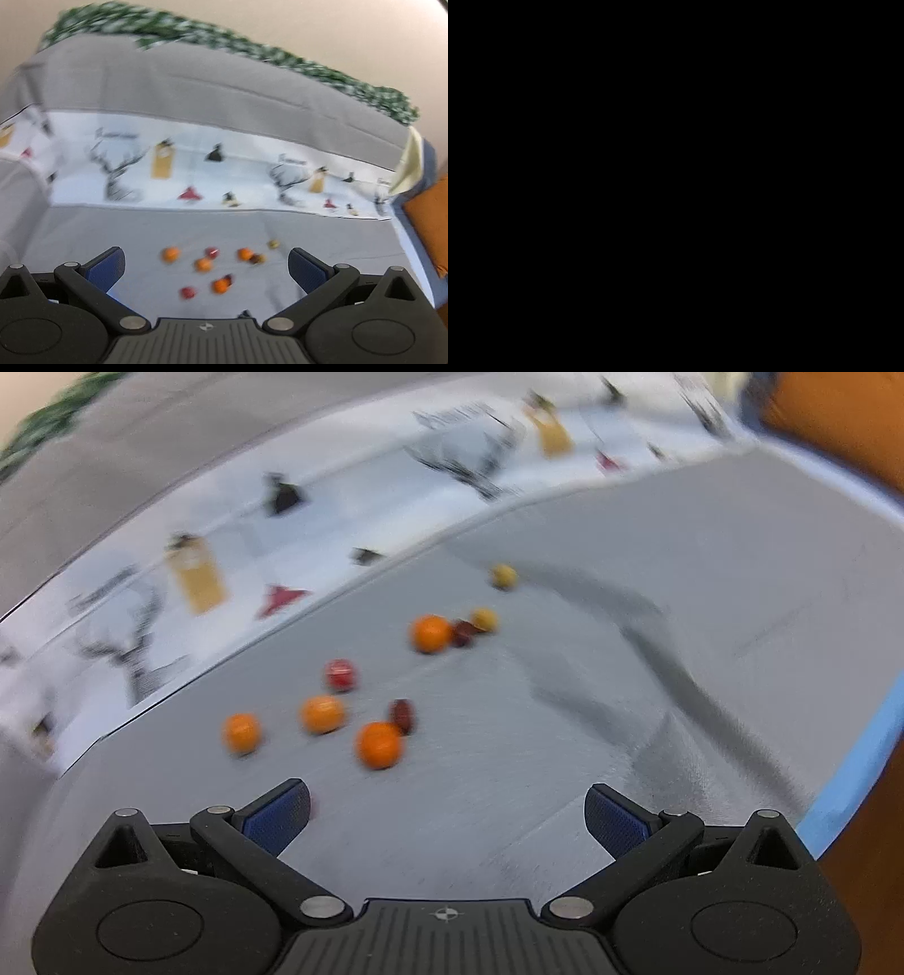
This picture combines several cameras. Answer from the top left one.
Q: Find the depth of the surface at column 233, row 348. Measure in millimeters. No need to be exact.
A: 51
Q: Tell me the distance between the camera and the grey sofa seat at column 148, row 233. Measure in millimeters. No need to be exact.
A: 676
Q: Where along the depth axis is the white printed cloth at column 182, row 173, counting from the camera in millimeters? No need to be exact.
A: 831
Q: How far away from the viewer does the surface at column 316, row 238 sit in millimeters? No need to be exact.
A: 868
Q: From where this photo was taken, how far away is the surface at column 309, row 142 in millimeters? No need to be exact.
A: 893
Q: Which sits in front relative to the camera, the surface at column 227, row 74 or the surface at column 348, row 189?
A: surface at column 227, row 74
Q: depth from camera for the surface at column 54, row 208
Measure in millimeters. No need to be exact.
A: 606
Q: I'd like the distance from the camera to the surface at column 174, row 80. Measure in millimeters. No need to be exact.
A: 684
